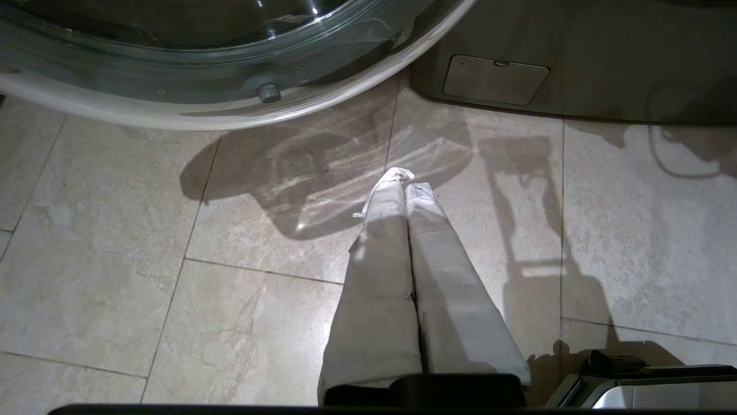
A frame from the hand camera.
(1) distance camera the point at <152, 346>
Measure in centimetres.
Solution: 63.3 centimetres
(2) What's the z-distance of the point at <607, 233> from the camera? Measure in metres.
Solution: 0.671 metres
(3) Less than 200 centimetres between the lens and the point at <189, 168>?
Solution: yes
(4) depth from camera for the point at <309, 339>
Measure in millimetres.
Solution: 629 millimetres
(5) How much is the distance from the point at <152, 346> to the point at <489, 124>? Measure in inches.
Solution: 28.9 inches
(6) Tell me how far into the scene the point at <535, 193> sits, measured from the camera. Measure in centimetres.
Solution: 69.7 centimetres
